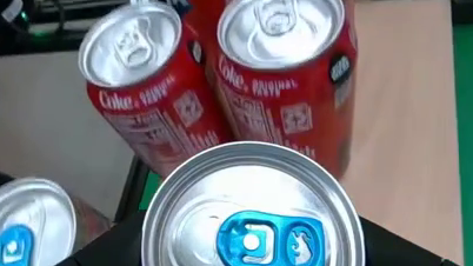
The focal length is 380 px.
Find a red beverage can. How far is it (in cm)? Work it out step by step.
Pixel: (287, 55)
Edges: (215, 71), (351, 79)
Size in pixels = √((351 - 215)² + (79 - 71)²) = 136 px
Real size ≈ 5.8 cm
Depth = focal length × real size / size in pixels = 380 × 5.8 / 136 = 16.2 cm
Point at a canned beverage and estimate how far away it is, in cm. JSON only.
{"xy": [253, 237], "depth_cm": 9.2}
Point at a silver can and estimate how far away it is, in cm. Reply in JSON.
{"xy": [14, 238], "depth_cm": 13.6}
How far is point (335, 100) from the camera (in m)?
0.167
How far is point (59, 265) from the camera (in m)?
0.071
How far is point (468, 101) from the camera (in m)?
0.297
